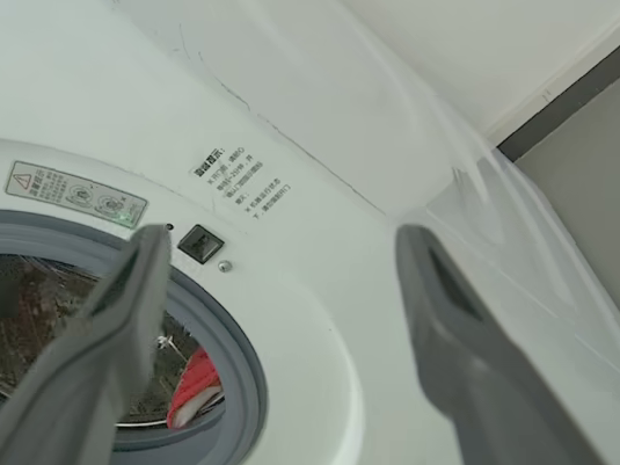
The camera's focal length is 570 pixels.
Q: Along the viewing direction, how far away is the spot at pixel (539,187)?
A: about 900 millimeters
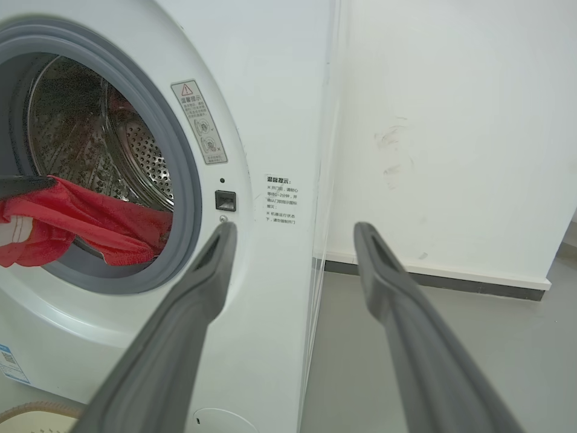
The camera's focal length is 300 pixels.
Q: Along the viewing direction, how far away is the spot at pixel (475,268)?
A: about 908 millimeters
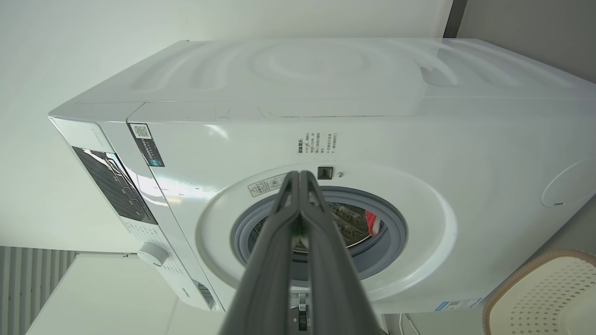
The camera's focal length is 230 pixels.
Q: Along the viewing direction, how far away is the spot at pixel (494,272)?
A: about 521 millimeters
